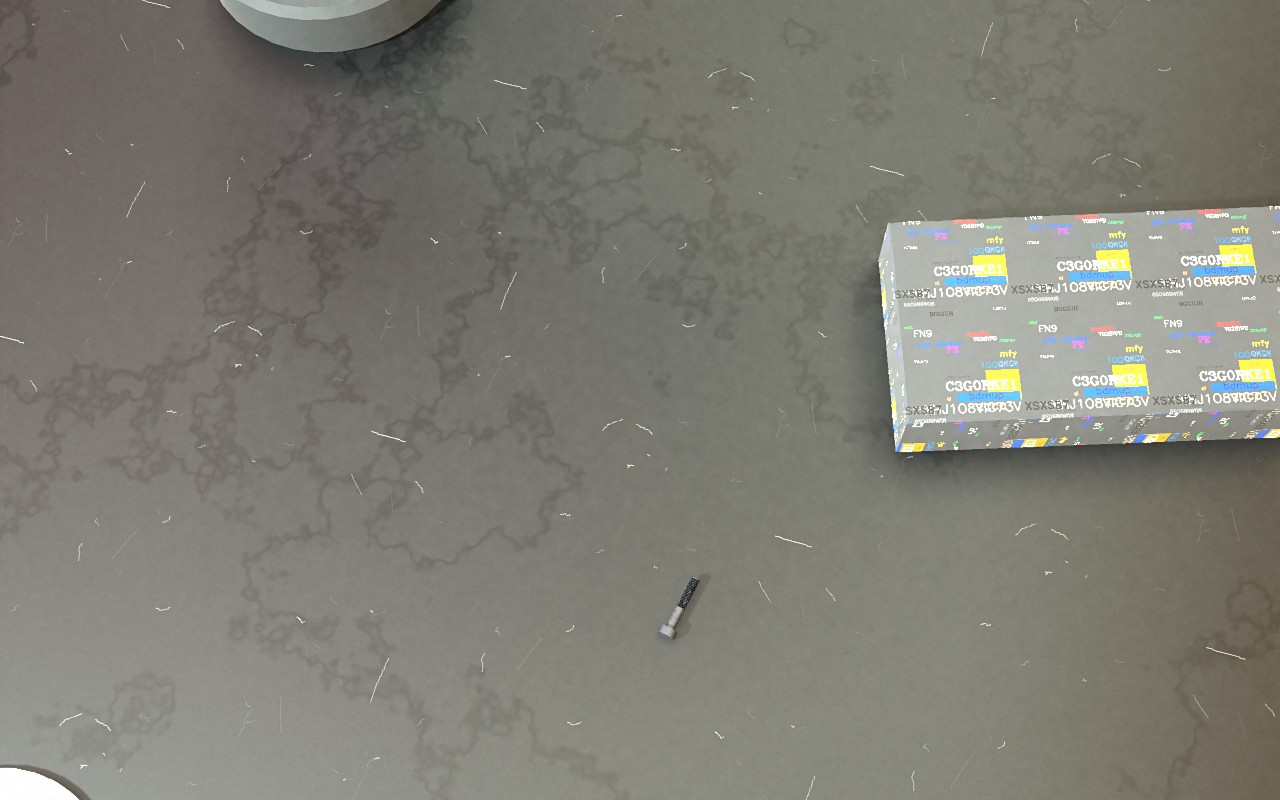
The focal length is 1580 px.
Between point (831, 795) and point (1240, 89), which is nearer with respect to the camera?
point (831, 795)

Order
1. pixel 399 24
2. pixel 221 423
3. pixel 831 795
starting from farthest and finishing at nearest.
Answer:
pixel 399 24 → pixel 221 423 → pixel 831 795

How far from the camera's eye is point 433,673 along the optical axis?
648 millimetres

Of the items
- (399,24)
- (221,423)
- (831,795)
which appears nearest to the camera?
(831,795)

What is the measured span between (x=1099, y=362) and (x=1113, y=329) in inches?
0.63

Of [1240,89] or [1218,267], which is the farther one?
[1240,89]

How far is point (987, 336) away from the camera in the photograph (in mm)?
648

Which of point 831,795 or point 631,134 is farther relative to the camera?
point 631,134

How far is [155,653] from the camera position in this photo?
654 mm

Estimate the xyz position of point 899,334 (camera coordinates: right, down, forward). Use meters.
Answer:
(0.107, -0.027, 0.650)

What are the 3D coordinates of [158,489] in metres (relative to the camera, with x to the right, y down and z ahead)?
(-0.207, 0.038, 0.678)

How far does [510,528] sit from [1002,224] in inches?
9.58

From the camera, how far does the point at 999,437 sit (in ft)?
2.158

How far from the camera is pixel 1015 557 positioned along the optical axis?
65.6 cm

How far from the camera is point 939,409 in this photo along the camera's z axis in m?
0.638

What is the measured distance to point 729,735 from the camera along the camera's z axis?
2.084 feet

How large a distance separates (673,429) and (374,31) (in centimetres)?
23.7

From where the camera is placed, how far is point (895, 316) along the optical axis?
2.156 feet

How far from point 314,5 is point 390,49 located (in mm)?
45

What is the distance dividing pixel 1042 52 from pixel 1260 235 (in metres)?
0.141

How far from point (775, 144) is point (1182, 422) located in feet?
0.716

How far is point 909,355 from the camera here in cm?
64.6

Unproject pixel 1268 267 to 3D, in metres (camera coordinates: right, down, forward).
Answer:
(0.260, -0.055, 0.654)
